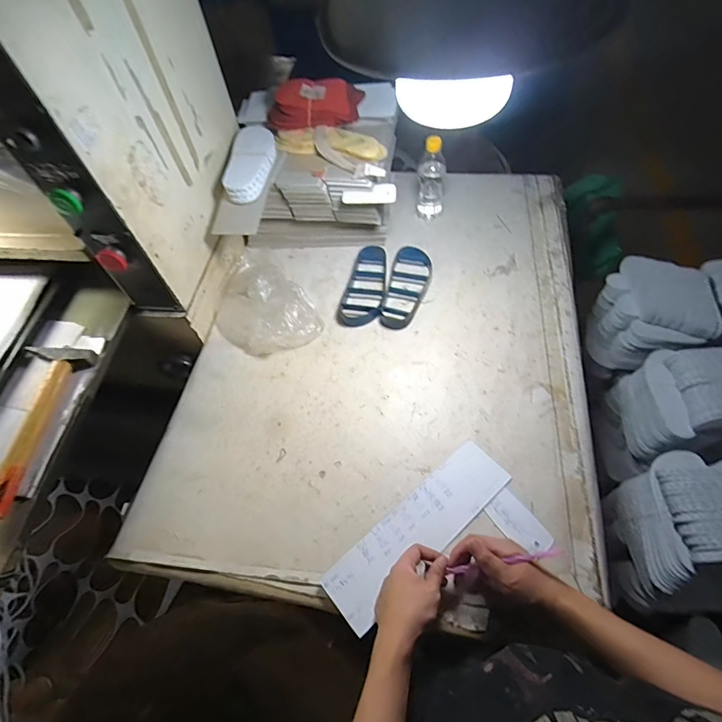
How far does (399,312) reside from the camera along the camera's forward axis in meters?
0.83

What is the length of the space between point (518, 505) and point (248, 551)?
41.5cm

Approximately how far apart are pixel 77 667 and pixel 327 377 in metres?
1.19

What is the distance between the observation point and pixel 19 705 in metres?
1.08

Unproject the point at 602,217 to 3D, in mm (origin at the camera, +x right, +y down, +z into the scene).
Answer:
(651, -388, 1101)

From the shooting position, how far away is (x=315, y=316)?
0.84m

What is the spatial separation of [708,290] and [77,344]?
138.4 centimetres

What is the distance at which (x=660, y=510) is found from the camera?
776 mm

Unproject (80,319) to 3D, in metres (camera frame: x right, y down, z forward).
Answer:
(-0.513, -0.075, 0.747)

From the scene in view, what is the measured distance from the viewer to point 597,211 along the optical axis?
1106mm

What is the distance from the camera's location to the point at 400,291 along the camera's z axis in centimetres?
86.9

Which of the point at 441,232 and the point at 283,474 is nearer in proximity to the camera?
the point at 283,474

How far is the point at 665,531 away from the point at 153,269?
3.370ft

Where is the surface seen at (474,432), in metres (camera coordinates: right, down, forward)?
(0.193, 0.121, 0.697)

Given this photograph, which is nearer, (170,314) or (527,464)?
(527,464)

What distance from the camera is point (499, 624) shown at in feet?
1.79

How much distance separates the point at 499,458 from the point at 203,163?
30.29 inches

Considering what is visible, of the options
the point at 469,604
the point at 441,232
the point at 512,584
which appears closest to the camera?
the point at 512,584

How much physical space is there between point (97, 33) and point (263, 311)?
468mm

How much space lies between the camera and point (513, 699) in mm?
361

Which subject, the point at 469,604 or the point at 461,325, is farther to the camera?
the point at 461,325

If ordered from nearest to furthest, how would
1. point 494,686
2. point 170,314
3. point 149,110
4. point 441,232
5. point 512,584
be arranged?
point 494,686 → point 512,584 → point 149,110 → point 170,314 → point 441,232

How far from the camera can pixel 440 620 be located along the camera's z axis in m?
0.56
